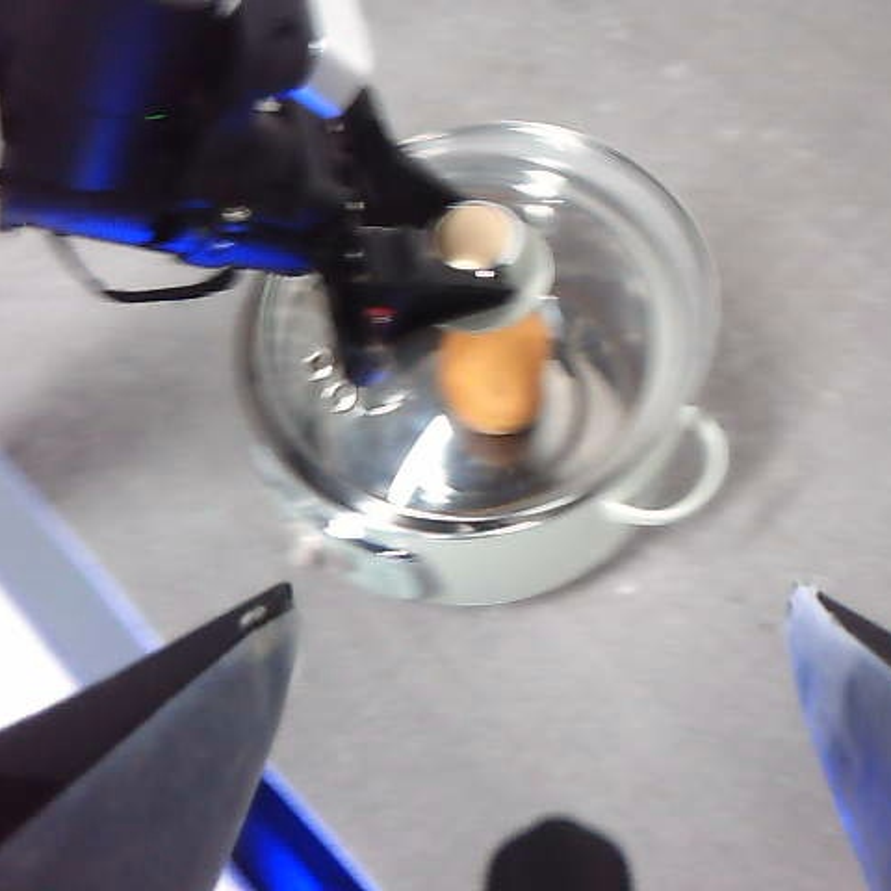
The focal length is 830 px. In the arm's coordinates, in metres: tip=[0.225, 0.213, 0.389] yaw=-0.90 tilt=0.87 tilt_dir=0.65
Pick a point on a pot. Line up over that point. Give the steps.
Pot: pixel (550, 557)
Going straight down, the gripper lands at: (520, 813)
Gap right in the picture ≈ 0.012 m
Gap up in the picture ≈ 0.117 m
Picture right, in the arm's axes = (cos(yaw), sin(yaw)) = (cos(-0.90), sin(-0.90)) = (0.622, -0.783)
Picture up, in the arm's axes = (-sin(yaw), cos(yaw)) = (0.783, 0.622)
Move = gap right × picture right + gap up × picture up = 0.012 × (0.622, -0.783) + 0.117 × (0.783, 0.622) = (0.099, 0.063) m
New position = tip + move = (0.225, 0.213) + (0.099, 0.063) = (0.324, 0.276) m
Distance to move = √(0.099² + 0.063²) = 0.117 m
Lined up to begin with (within 0.02 m)? 0.117 ≥ 0.02, so no
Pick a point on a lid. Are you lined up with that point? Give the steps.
Lid: pixel (624, 244)
Going straight down, the gripper lands at: (520, 813)
Gap right in the picture ≈ 0.049 m
Gap up in the picture ≈ 0.278 m
Picture right, in the arm's axes = (cos(yaw), sin(yaw)) = (cos(-0.90), sin(-0.90)) = (0.622, -0.783)
Picture up, in the arm's axes = (-sin(yaw), cos(yaw)) = (0.783, 0.622)
Move = gap right × picture right + gap up × picture up = 0.049 × (0.622, -0.783) + 0.278 × (0.783, 0.622) = (0.248, 0.135) m
New position = tip + move = (0.225, 0.213) + (0.248, 0.135) = (0.473, 0.348) m
Distance to move = √(0.248² + 0.135²) = 0.282 m
Lined up (within 0.02 m)? 0.282 ≥ 0.02, so no
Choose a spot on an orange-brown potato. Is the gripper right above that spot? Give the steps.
Orange-brown potato: pixel (492, 383)
Going straight down, the gripper lands at: (520, 813)
Gap right in the picture ≈ -0.022 m
Gap up in the picture ≈ 0.212 m
Picture right, in the arm's axes = (cos(yaw), sin(yaw)) = (cos(-0.90), sin(-0.90)) = (0.622, -0.783)
Picture up, in the arm's axes = (-sin(yaw), cos(yaw)) = (0.783, 0.622)
Move = gap right × picture right + gap up × picture up = -0.022 × (0.622, -0.783) + 0.212 × (0.783, 0.622) = (0.152, 0.149) m
New position = tip + move = (0.225, 0.213) + (0.152, 0.149) = (0.377, 0.362) m
Distance to move = √(0.152² + 0.149²) = 0.213 m
Lined up (within 0.02 m)? 0.213 ≥ 0.02, so no
